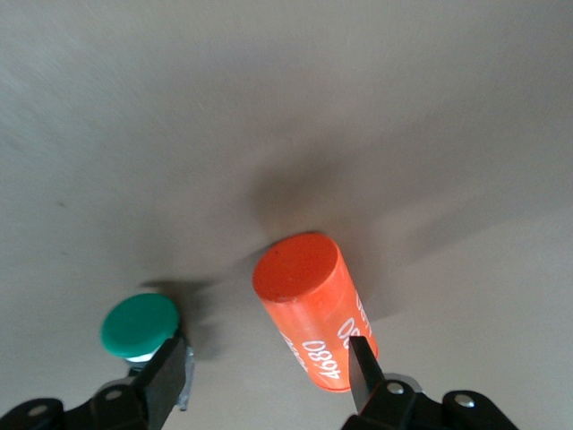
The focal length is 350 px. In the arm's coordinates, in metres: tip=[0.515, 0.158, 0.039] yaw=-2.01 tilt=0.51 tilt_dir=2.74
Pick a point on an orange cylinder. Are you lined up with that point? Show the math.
Orange cylinder: at (313, 313)
Going straight down, the gripper lands at: (269, 281)
Gap right in the picture ≈ 0.022 m
Gap up in the picture ≈ 0.020 m (measured parallel to the ground, though from here the point appears below the landing spot)
Picture right, in the arm's axes = (cos(yaw), sin(yaw)) = (cos(-2.01), sin(-2.01)) = (-0.425, -0.905)
Picture up, in the arm's axes = (-sin(yaw), cos(yaw)) = (0.905, -0.425)
Move = gap right · picture right + gap up · picture up = 0.022 · (-0.425, -0.905) + 0.020 · (0.905, -0.425) = (0.009, -0.028) m
New position = tip + move = (0.515, 0.158) + (0.009, -0.028) = (0.524, 0.130) m
Distance to move = √(0.009² + (-0.028)²) = 0.029 m
Lined up (within 0.02 m)? 0.029 ≥ 0.02, so no
